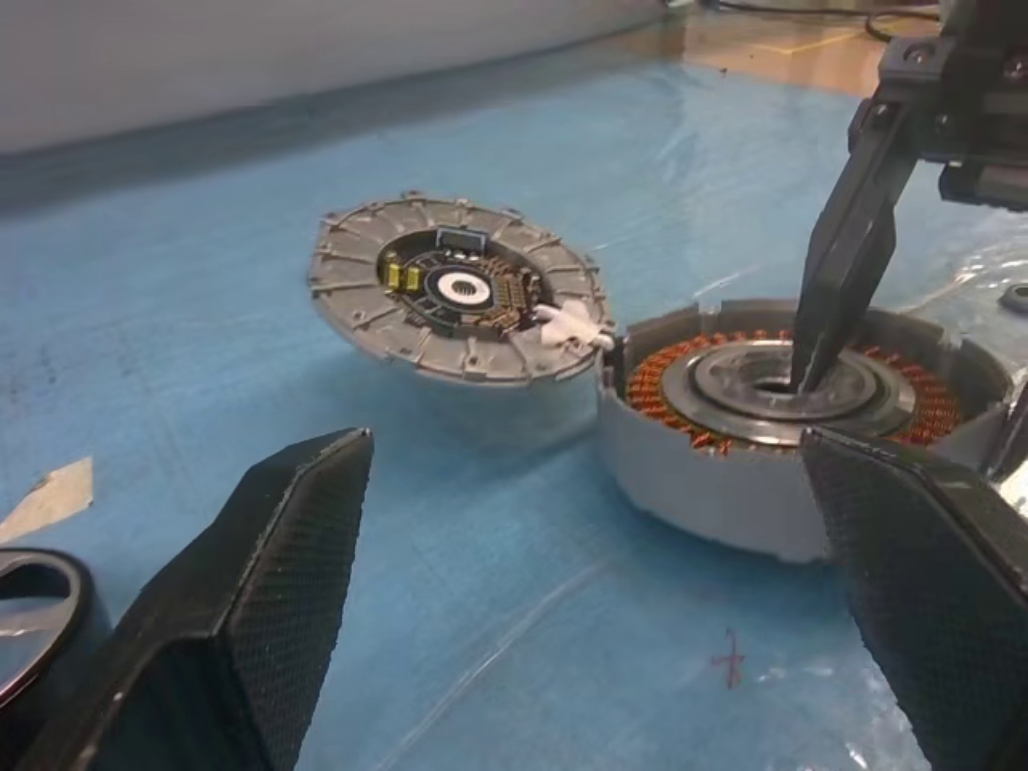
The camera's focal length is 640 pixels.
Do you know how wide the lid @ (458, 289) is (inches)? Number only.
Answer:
3
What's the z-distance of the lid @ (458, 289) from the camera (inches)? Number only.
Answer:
7
